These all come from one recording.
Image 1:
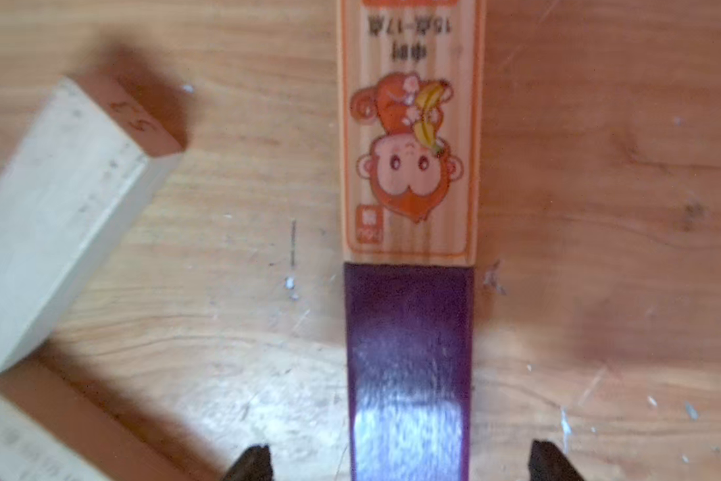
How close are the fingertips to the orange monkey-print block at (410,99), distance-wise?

7.3 centimetres from the fingertips.

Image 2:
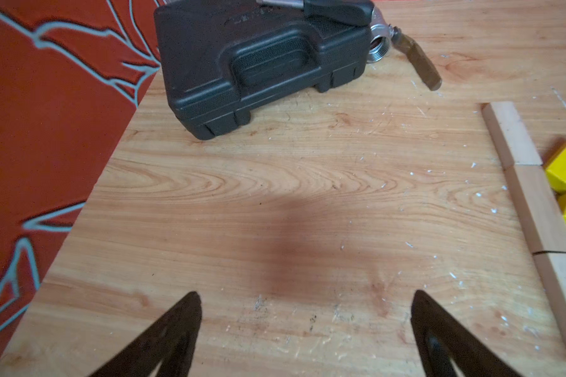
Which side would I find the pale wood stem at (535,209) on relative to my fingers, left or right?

Should be right.

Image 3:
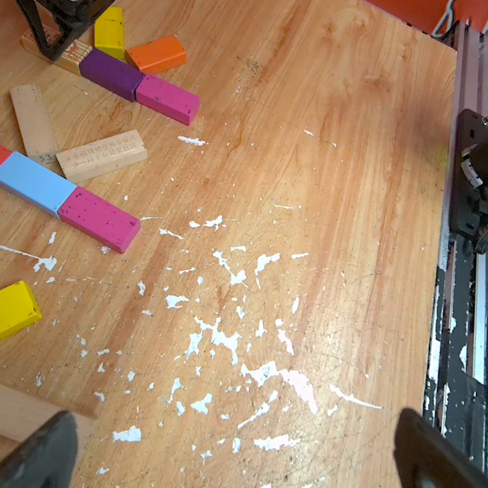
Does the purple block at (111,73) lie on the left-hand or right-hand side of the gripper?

Left, no doubt.

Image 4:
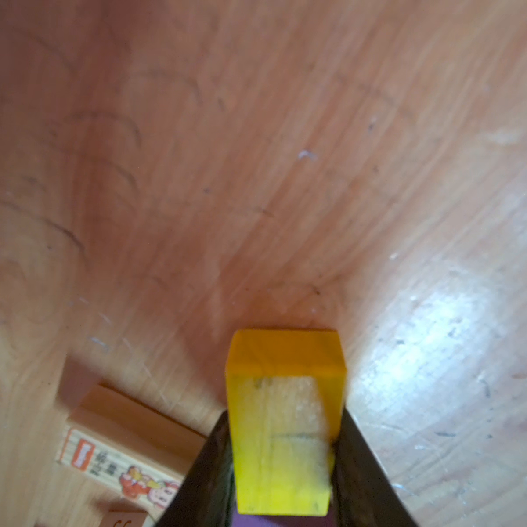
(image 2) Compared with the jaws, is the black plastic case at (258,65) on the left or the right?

Going by the photo, left.

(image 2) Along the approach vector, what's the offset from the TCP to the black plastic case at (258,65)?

20.5 centimetres in the pointing direction.

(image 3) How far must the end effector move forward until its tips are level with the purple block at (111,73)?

30.5 centimetres.

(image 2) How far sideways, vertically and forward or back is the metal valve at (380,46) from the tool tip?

Looks like 10.0 centimetres to the right, 11.2 centimetres up and 26.3 centimetres forward.

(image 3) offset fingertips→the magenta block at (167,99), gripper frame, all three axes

The move is 7.1 centimetres to the left, 6.4 centimetres up and 29.8 centimetres forward.

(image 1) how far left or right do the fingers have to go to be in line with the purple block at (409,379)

Approximately 0.1 centimetres to the right.

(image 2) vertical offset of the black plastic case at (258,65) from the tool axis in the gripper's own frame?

I'd say 9.0 centimetres up.

